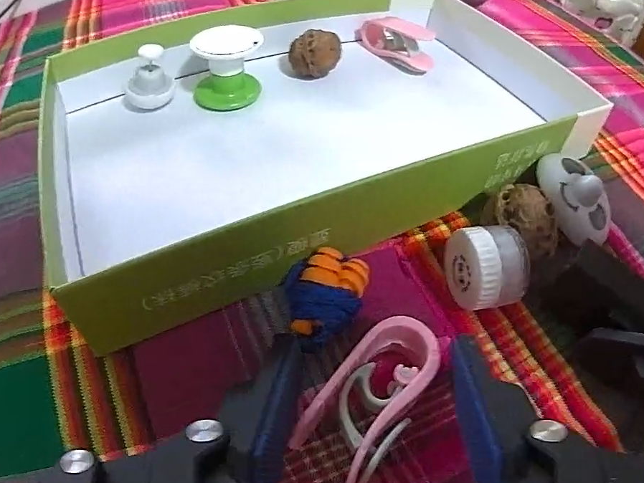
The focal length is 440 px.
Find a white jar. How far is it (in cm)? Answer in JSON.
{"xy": [483, 267], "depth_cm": 12.8}
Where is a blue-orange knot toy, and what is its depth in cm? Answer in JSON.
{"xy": [325, 292], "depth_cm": 12.5}
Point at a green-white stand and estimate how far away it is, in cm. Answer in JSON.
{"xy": [226, 70], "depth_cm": 18.4}
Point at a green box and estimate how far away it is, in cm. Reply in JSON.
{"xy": [232, 278], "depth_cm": 12.5}
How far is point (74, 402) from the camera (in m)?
0.103
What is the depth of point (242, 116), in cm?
19.4
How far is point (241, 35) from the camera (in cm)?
18.4
